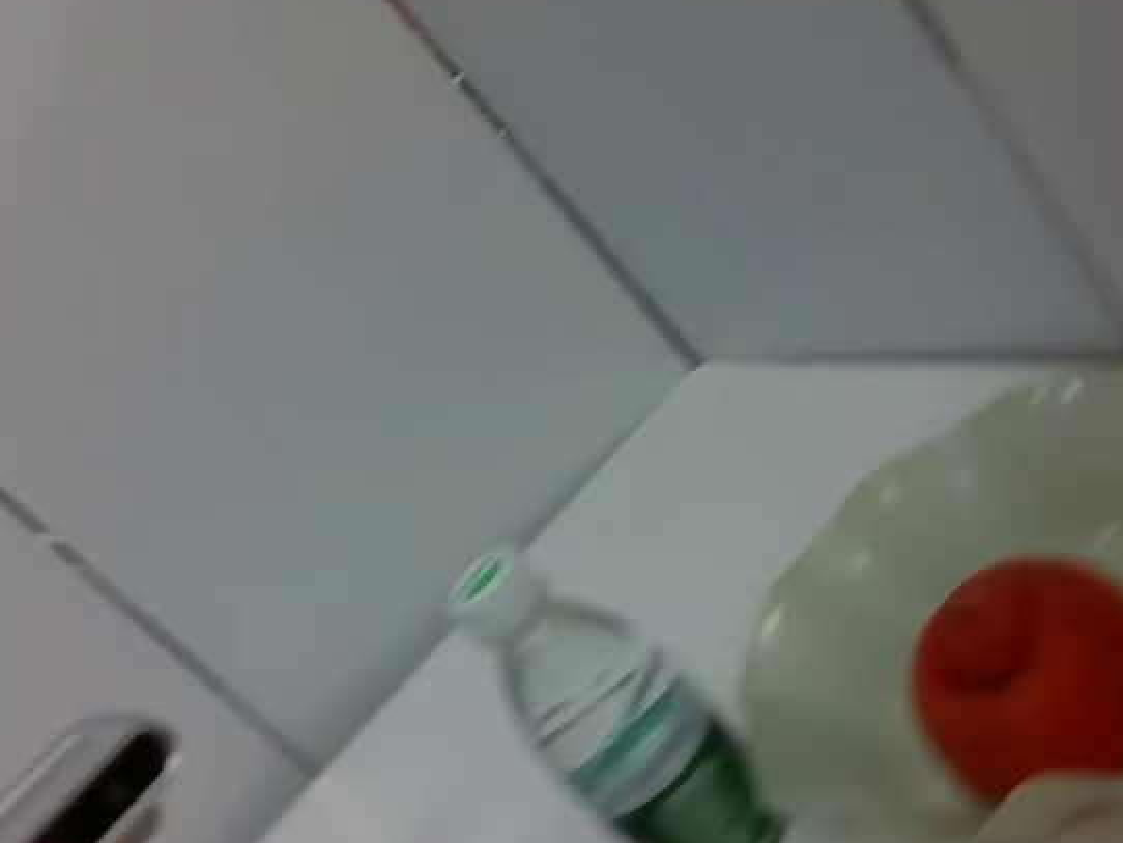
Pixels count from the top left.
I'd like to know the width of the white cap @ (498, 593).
3.0 cm
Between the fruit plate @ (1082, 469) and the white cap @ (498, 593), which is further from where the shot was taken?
The fruit plate
